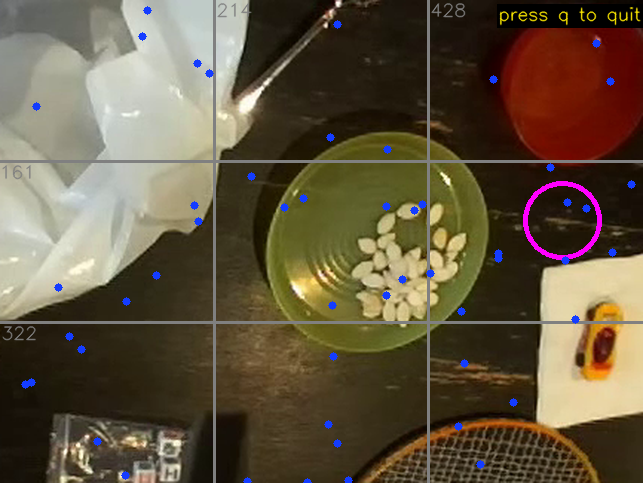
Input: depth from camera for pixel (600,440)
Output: 102.9 cm
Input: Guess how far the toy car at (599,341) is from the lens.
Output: 97.6 cm
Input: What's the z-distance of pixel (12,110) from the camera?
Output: 59.6 cm
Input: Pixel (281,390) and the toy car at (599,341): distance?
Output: 29.4 cm
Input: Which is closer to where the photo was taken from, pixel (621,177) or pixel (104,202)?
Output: pixel (104,202)
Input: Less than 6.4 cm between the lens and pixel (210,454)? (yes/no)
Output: no
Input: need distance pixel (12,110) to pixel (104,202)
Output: 13.9 cm
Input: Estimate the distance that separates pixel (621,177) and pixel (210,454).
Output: 84.0 cm
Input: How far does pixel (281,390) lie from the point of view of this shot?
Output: 91.4 cm
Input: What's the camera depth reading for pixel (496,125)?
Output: 88.4 cm
